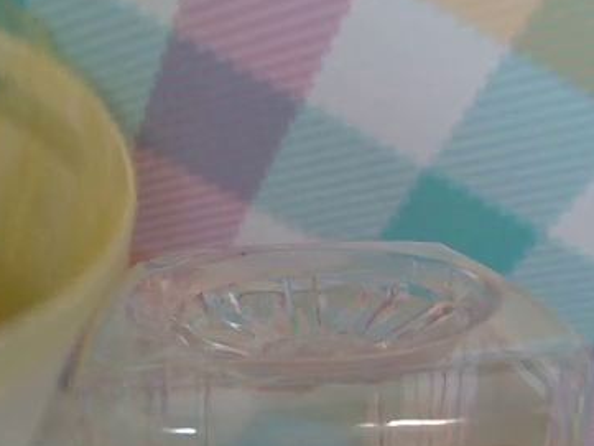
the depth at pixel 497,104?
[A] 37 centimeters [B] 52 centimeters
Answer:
A
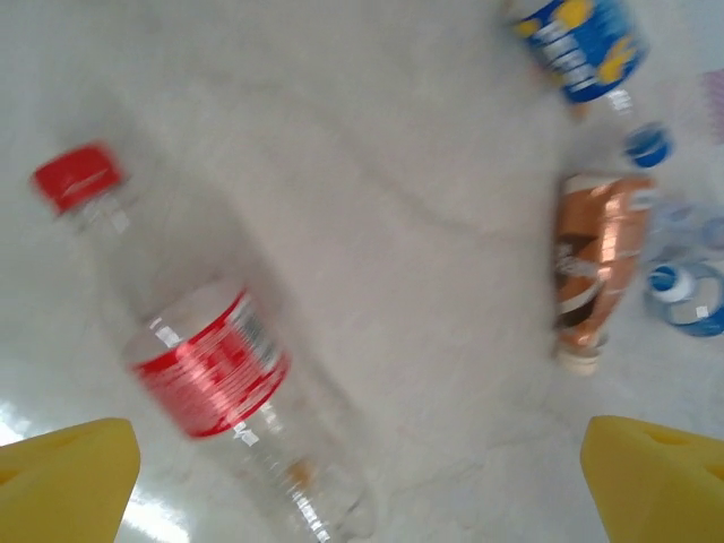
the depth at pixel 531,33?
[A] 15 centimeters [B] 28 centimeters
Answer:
B
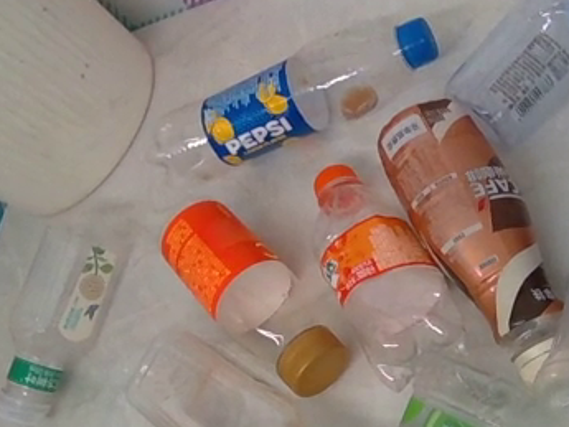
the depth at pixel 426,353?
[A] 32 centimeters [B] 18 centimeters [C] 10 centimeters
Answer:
A
